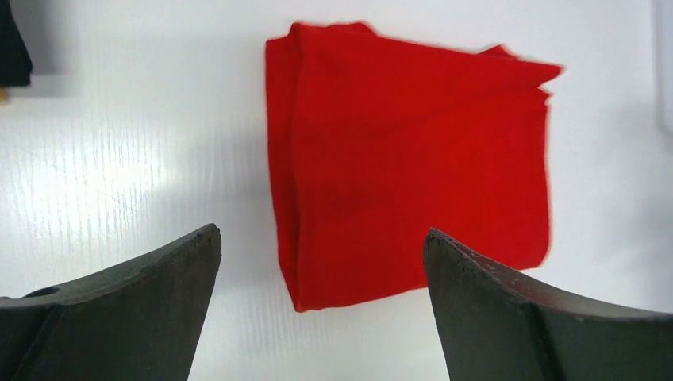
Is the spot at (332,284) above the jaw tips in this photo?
No.
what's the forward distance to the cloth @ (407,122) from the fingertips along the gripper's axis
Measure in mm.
149 millimeters.
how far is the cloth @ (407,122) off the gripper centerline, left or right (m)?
Right by 0.066 meters.
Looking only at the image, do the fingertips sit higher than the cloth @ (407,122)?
No.
